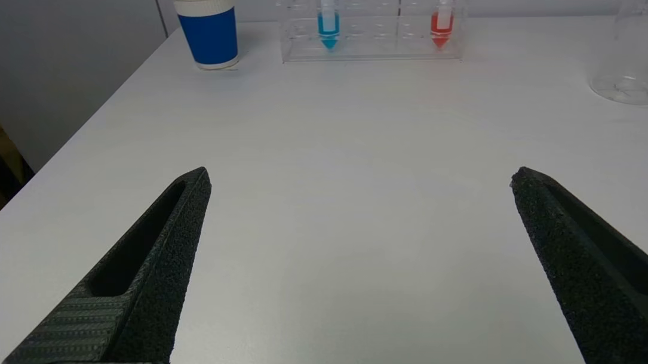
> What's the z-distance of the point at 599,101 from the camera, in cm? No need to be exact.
The depth is 41 cm.
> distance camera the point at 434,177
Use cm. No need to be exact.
Estimated at 32 cm.
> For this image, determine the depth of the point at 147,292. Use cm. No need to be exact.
About 8 cm.
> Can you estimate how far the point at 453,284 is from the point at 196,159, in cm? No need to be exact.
About 25 cm, straight-line.
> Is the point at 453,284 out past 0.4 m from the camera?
No
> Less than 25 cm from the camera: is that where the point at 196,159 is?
No
